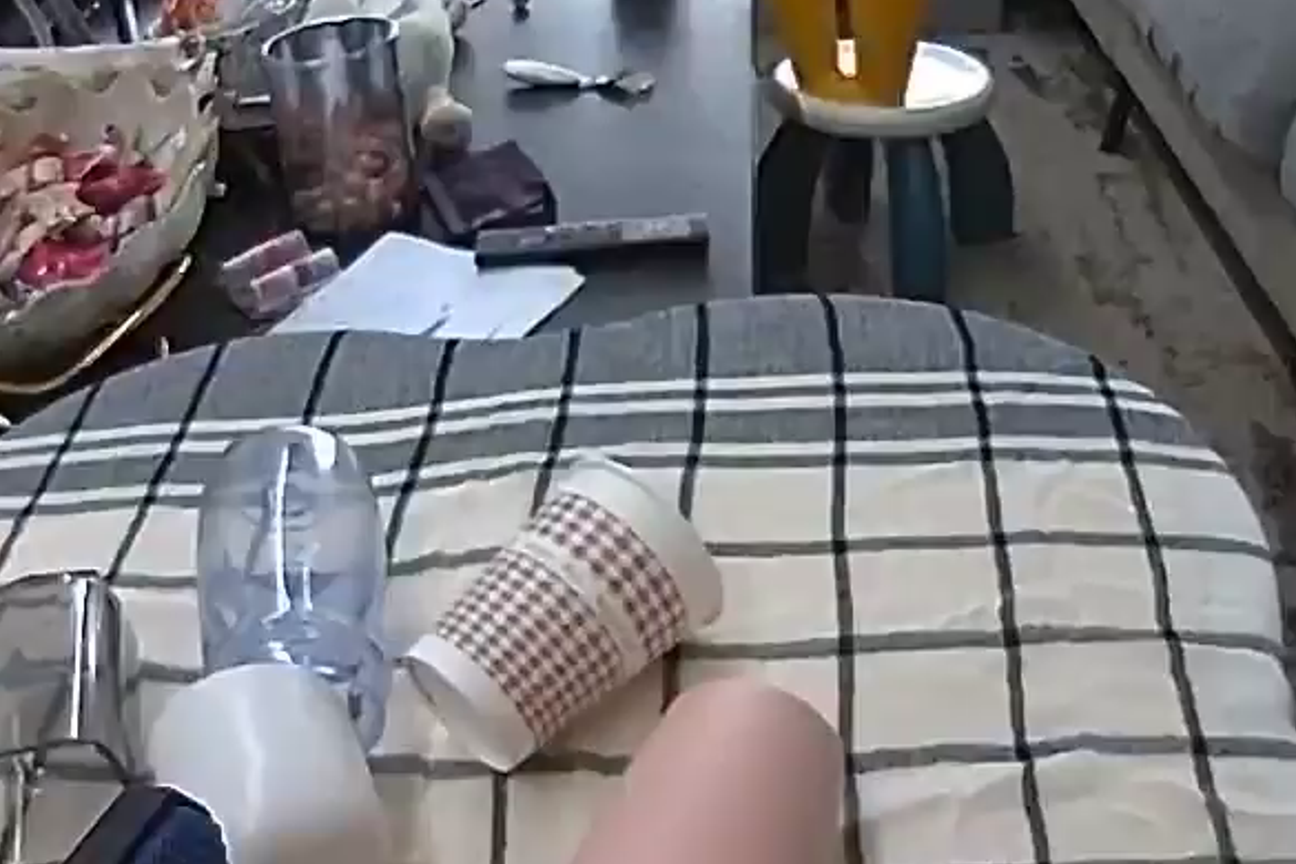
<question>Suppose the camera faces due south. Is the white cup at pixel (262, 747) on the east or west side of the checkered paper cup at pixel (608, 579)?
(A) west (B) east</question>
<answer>(B) east</answer>
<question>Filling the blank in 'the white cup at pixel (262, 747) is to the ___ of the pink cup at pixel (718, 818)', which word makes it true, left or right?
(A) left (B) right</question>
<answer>(A) left</answer>
